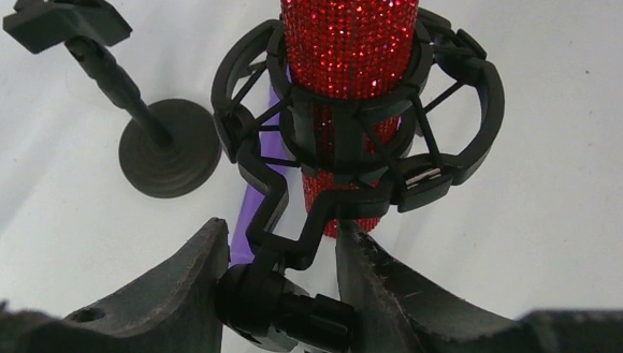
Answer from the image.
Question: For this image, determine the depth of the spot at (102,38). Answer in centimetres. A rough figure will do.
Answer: Roughly 28 centimetres.

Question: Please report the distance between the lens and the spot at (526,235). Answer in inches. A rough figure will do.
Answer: Roughly 17 inches.

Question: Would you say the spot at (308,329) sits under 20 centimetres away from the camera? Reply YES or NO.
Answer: YES.

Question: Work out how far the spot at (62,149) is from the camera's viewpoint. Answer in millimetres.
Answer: Roughly 494 millimetres.

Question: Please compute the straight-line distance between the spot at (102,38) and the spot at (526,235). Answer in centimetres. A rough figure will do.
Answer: Roughly 38 centimetres.

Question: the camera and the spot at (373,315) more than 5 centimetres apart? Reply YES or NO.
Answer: YES.

